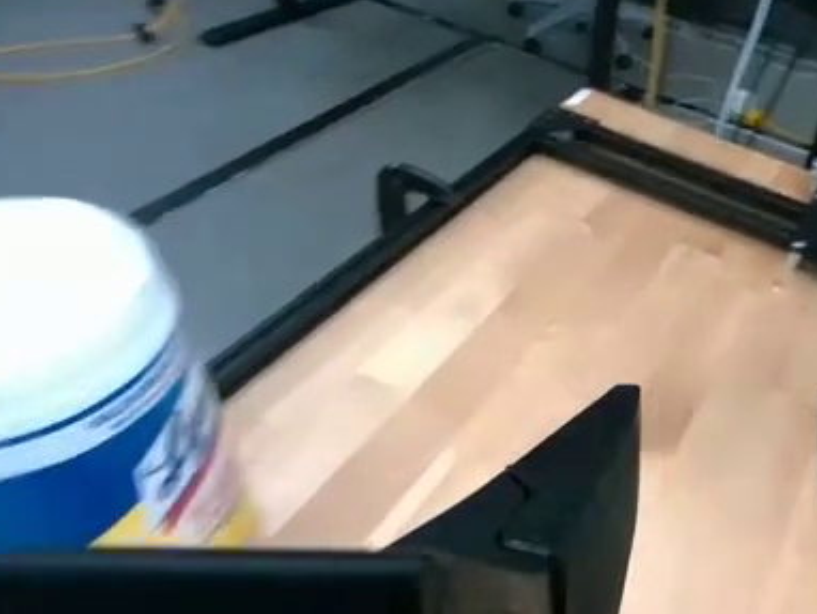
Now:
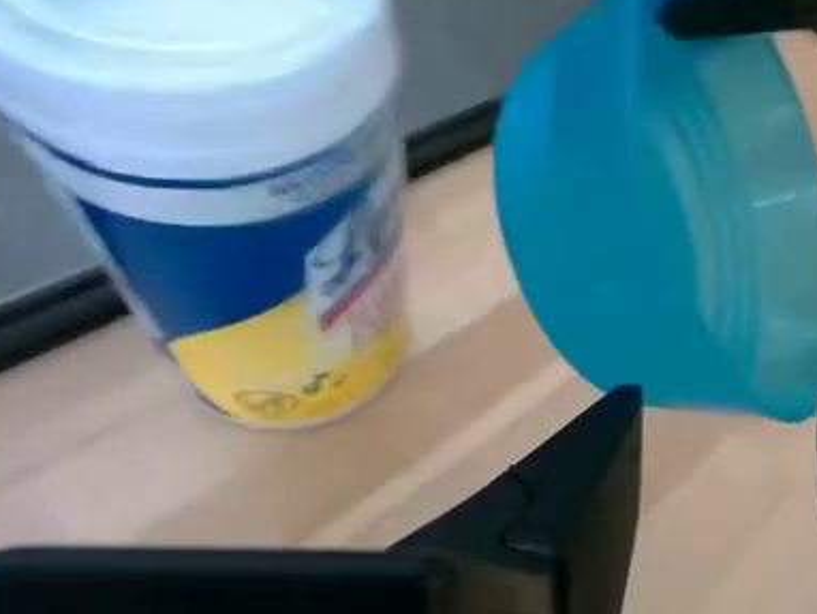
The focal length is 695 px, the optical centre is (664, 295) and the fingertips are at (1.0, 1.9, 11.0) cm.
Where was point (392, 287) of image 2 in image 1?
[227, 476]
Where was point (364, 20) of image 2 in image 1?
[140, 279]
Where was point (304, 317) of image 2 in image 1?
[146, 526]
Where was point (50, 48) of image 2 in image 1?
out of view
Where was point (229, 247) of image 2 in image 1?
[58, 482]
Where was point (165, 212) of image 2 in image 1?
out of view
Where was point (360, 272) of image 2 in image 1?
[190, 471]
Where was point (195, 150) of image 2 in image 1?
[15, 413]
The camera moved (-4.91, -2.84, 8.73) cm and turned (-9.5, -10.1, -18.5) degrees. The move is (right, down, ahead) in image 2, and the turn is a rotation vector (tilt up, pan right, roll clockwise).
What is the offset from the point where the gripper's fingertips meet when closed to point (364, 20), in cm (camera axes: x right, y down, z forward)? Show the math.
In image 1: (140, 279)
Lens distortion: small, but the point shifts too little to triangulate reliably
Depth by eye ≈ 19.6 cm
Right of the camera = (x - centre x) * depth / focal length = (364 - 664) * 19.6 / 695 = -8.5 cm
Down from the camera = (y - centre y) * depth / focal length = (20 - 295) * 19.6 / 695 = -7.8 cm
From the fingertips = (right, down, depth) - fingertips = (-8.5, -7.8, 19.6) - (1.0, 1.9, 11.0) = (-9.5, -9.7, 8.6) cm
Between the fingers? no
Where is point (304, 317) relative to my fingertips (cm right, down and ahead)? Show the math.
In image 1: (146, 526)
Lens distortion: small
With the camera's turn undone = (146, 526) rotated by (9.5, 10.1, 18.5) degrees = (301, 254)
Disparity in y = 254 - 317 = -63 px
Pixels from centre = 254 - 295 = -41 px
Depth = (focal length * move down - pixels from centre * move ahead) / disparity = (695 * (-2.84) - (-41) * 8.73) / (-63) = (-1973.8 - (-357.93)) / (-63) = -1615.87 / (-63) = 25.6 cm
Right of the camera = (x - centre x) * depth / focal length = (304 - 664) * 25.6 / 695 = -13.3 cm
Down from the camera = (y - centre y) * depth / focal length = (317 - 295) * 25.6 / 695 = 0.8 cm
From the fingertips = (right, down, depth) - fingertips = (-13.3, 0.8, 25.6) - (1.0, 1.9, 11.0) = (-14.3, -1.1, 14.6) cm
Between the fingers? no
